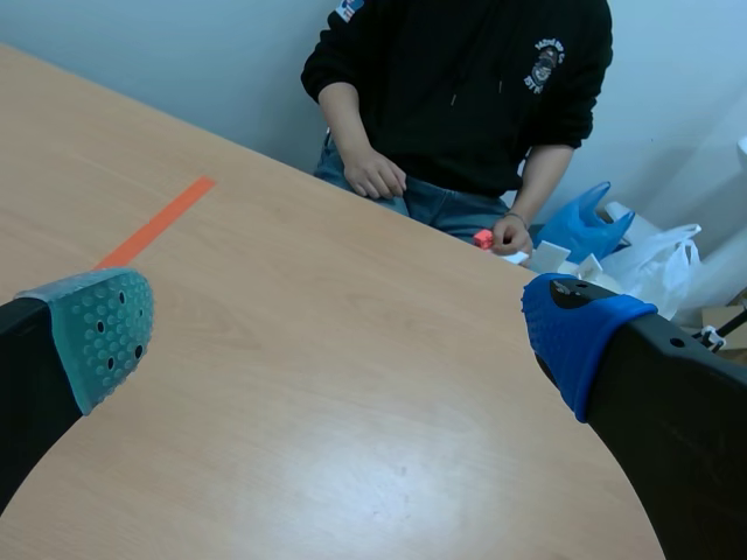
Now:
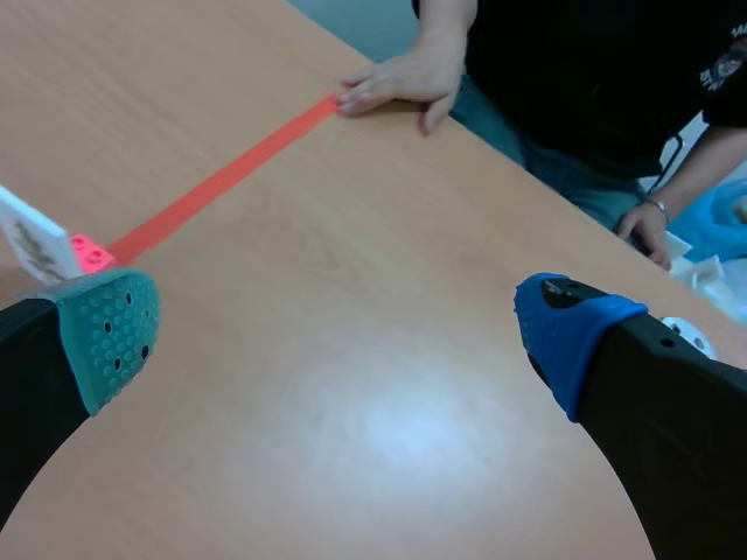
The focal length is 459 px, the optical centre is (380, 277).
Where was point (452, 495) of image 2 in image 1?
[376, 511]
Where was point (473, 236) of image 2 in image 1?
[354, 276]
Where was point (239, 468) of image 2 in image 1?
[158, 541]
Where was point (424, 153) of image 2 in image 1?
[296, 213]
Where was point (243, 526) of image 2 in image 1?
out of view
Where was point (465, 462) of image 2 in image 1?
[383, 478]
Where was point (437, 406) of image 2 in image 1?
[347, 433]
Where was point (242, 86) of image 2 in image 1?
[110, 186]
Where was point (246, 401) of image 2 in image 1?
[156, 474]
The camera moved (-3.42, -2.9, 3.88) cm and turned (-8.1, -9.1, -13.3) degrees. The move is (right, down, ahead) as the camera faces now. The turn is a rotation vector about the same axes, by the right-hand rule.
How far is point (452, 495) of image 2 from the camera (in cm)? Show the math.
In image 1: (376, 511)
Lens distortion: small
Without the rotation = (376, 511) rotated by (8.1, 9.1, 13.3) degrees = (403, 437)
Parallax in y = 437 - 495 = -58 px
Pixels from centre = 437 - 277 = 160 px
Depth = (focal length · move down - pixels from centre · move ahead) / parallax = (459 · (-2.9) - 160 · 3.88) / (-58) = (-1331.1 - 620.8) / (-58) = -1951.9 / (-58) = 33.7 cm
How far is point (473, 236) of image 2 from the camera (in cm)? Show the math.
In image 1: (354, 276)
Lens distortion: small
Without the rotation = (354, 276) rotated by (8.1, 9.1, 13.3) degrees = (435, 213)
Parallax in x = 435 - 473 = -38 px
Pixels from centre = 435 - 380 = 55 px
Depth = (focal length · move right - pixels from centre · move ahead) / parallax = (459 · (-3.42) - 55 · 3.88) / (-38) = (-1569.78 - 213.4) / (-38) = -1783.18 / (-38) = 46.9 cm
